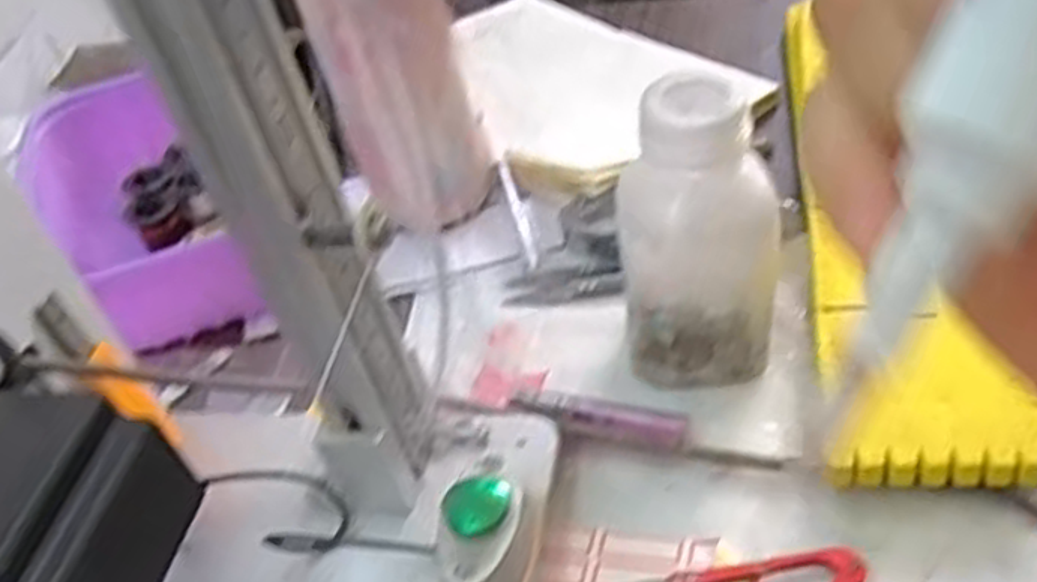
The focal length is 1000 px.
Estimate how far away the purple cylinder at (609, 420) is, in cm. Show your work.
Endpoints: (508, 402), (687, 437)
True size: about 7.5 cm
Size in the image = sqrt((687 - 508)^2 + (437 - 402)^2) = 182 px
Depth = focal length * true size / size in the image = 1000 * 7.5 / 182 = 41.2 cm
